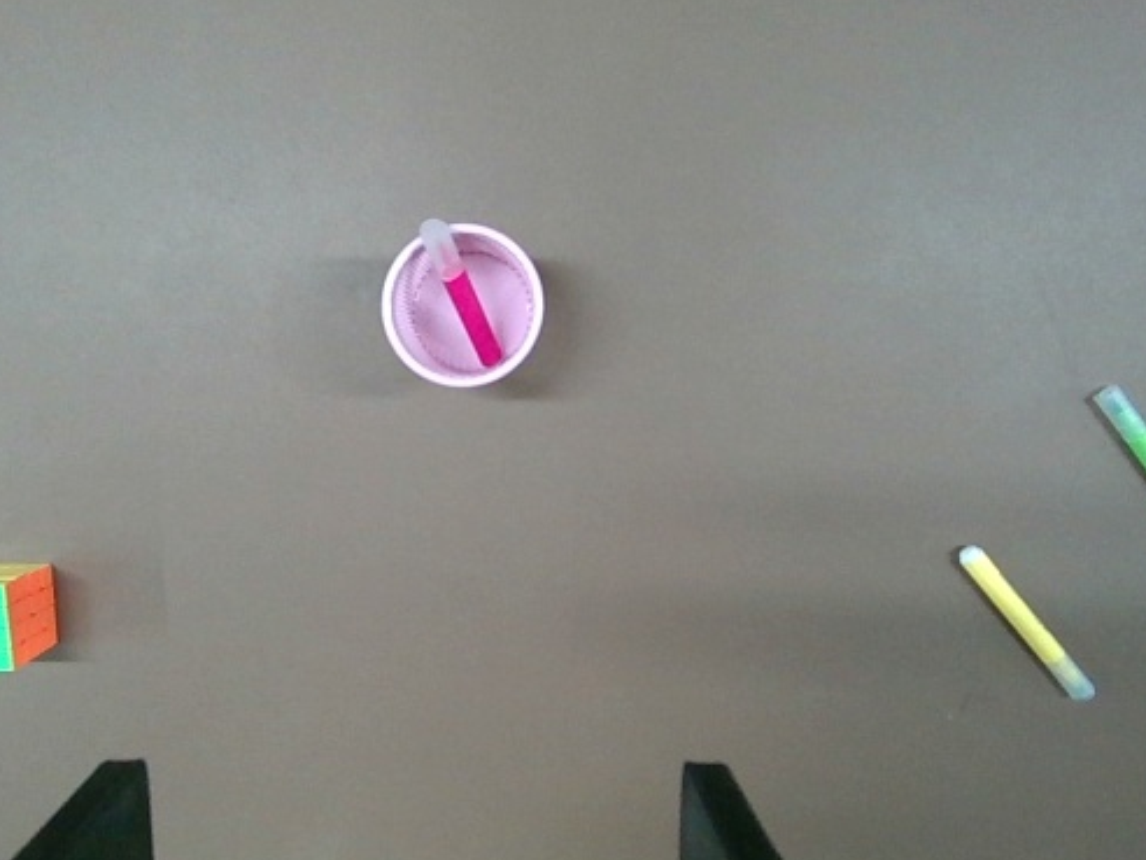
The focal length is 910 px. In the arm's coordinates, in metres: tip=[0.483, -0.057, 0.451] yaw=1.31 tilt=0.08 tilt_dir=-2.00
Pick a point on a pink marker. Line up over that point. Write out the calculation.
Pink marker: at (439, 245)
Spot straight below the gripper: (510, 515)
Gap right in the picture ≈ -0.033 m
Gap up in the picture ≈ 0.164 m
Picture right, in the arm's axes = (cos(yaw), sin(yaw)) = (cos(1.31), sin(1.31)) = (0.258, 0.966)
Picture up, in the arm's axes = (-sin(yaw), cos(yaw)) = (-0.966, 0.258)
Move = gap right × picture right + gap up × picture up = -0.033 × (0.258, 0.966) + 0.164 × (-0.966, 0.258) = (-0.167, 0.010) m
New position = tip + move = (0.483, -0.057) + (-0.167, 0.010) = (0.316, -0.047) m
Length of the move = √((-0.167)² + 0.010²) = 0.167 m
Lined up before the move (within 0.02 m)? 0.167 ≥ 0.02, so no
